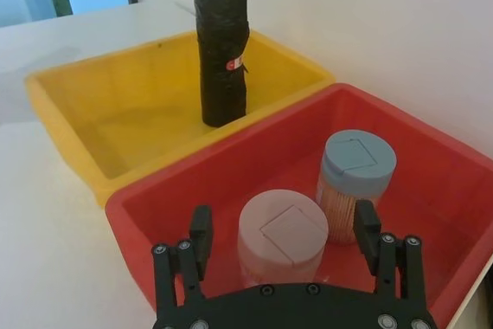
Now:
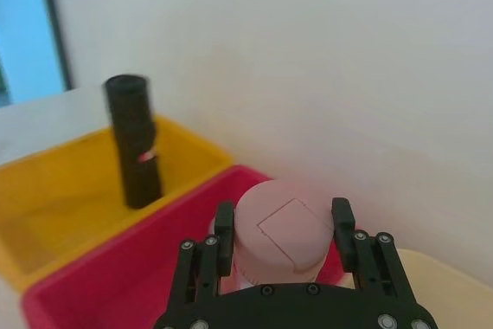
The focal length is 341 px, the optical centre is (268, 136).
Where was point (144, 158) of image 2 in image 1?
[232, 65]
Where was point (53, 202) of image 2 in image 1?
[126, 111]
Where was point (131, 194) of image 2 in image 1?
[210, 109]
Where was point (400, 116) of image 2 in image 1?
out of view
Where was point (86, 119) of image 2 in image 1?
[156, 31]
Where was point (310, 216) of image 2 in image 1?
moved
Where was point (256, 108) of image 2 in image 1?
[361, 19]
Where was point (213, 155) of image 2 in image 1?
[306, 72]
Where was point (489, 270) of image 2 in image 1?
out of view
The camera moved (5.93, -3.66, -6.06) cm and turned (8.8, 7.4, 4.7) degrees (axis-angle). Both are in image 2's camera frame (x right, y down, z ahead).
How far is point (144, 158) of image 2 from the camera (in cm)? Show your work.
Same point in image 1: (232, 65)
Lens distortion: small
Without the rotation = (232, 65) rotated by (-8.8, -7.4, -4.7) degrees = (184, 122)
Disparity in x = 184 - 144 = 40 px
Pixels from centre = 184 - 268 = -84 px
Depth = (focal length * move right - pixels from centre * move ahead) / disparity = (341 * 5.93 - (-84) * (-6.06)) / 40 = (2022.13 - 509.04) / 40 = 1513.09 / 40 = 37.8 cm
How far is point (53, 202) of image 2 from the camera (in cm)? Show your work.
Same point in image 1: (126, 111)
Lens distortion: small
Without the rotation = (126, 111) rotated by (-8.8, -7.4, -4.7) degrees = (71, 178)
Disparity in y = 178 - 202 = -24 px
Pixels from centre = 178 - 136 = 42 px
Depth = (focal length * move down - pixels from centre * move ahead) / disparity = (341 * (-3.66) - 42 * (-6.06)) / (-24) = (-1248.06 - (-254.52)) / (-24) = -993.54 / (-24) = 41.4 cm
